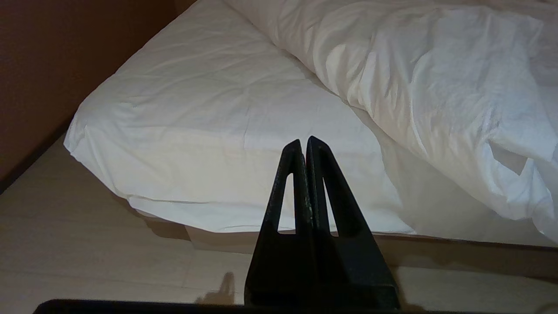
Range to the spot at x=90, y=31?
(A) 58.7 inches
(B) 14.5 inches
(C) 36.8 inches
(D) 23.1 inches
A
which is nearer, the spot at x=350, y=26 or the spot at x=28, y=110
(A) the spot at x=28, y=110
(B) the spot at x=350, y=26
B
I want the depth gap: how far behind the spot at x=304, y=116 is the spot at x=24, y=28?
(A) 4.8 inches
(B) 8.3 inches
(C) 14.2 inches
(D) 24.4 inches
D
Is the spot at x=379, y=76 farther from the camera than the spot at x=517, y=100?
(A) No
(B) Yes
B
I need the actual distance from the spot at x=90, y=31 to the spot at x=24, y=28, not the on-screen one.
(A) 26.0 inches
(B) 13.8 inches
B
